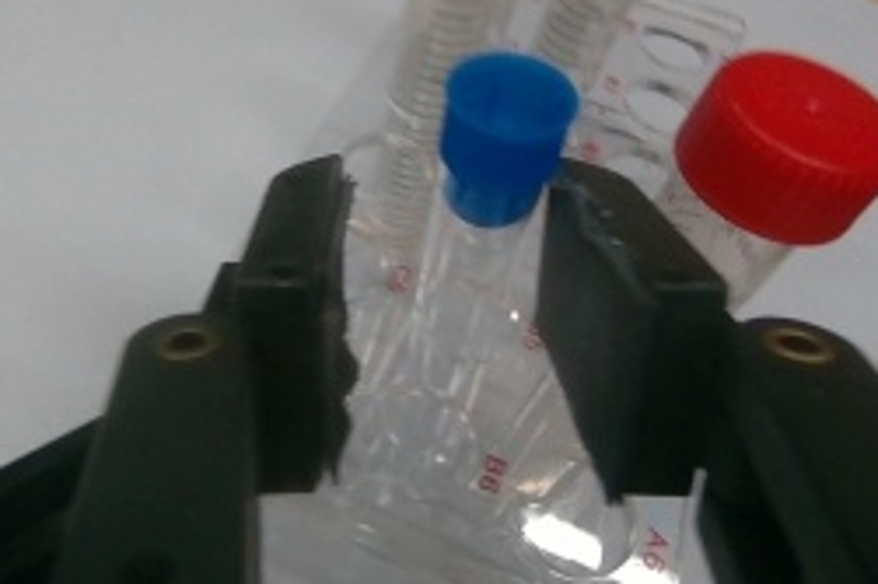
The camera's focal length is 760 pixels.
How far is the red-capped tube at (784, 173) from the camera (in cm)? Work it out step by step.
Real span ≈ 2.1 cm
Edge pixels: (715, 80), (834, 239)
Span in the image = √((834 − 715)² + (239 − 80)²) = 199 px
Depth = focal length × real span ÷ span in the image = 760 × 2.1 ÷ 199 = 8.0 cm
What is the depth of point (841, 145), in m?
0.078
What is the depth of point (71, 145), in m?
0.231
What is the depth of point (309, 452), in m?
0.080
